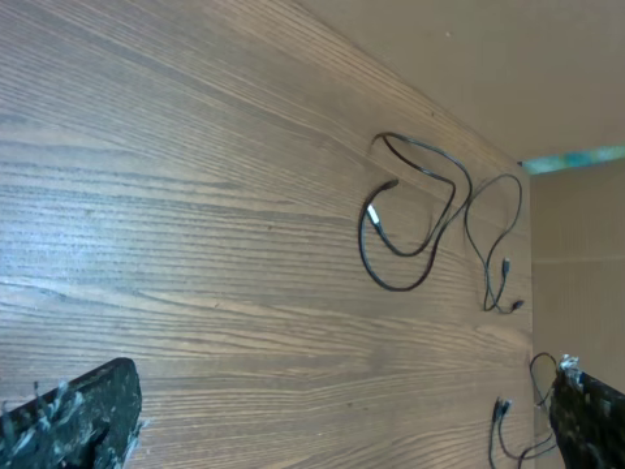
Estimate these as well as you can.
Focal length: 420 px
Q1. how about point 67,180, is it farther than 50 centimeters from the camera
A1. nope

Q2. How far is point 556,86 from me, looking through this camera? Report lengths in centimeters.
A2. Roughly 64.0 centimeters.

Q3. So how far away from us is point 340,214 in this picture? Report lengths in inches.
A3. About 21.6 inches.

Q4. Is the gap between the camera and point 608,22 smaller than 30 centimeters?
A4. nope

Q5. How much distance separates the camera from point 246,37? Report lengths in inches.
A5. I'd say 19.0 inches.

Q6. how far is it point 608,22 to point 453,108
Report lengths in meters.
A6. Roughly 0.274 meters in a straight line.

